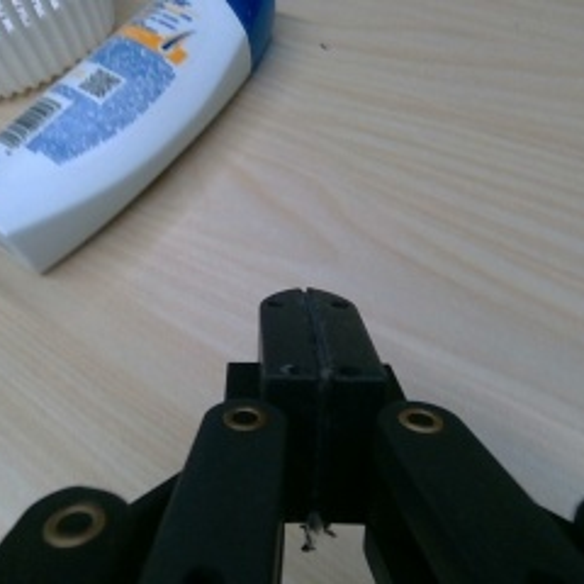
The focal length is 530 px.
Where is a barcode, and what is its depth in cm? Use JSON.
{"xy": [45, 108], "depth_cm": 19.9}
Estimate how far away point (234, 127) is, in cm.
23.0
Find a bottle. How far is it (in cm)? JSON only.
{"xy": [69, 164], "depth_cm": 18.9}
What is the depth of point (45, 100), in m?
0.202
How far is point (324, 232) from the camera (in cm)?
19.4
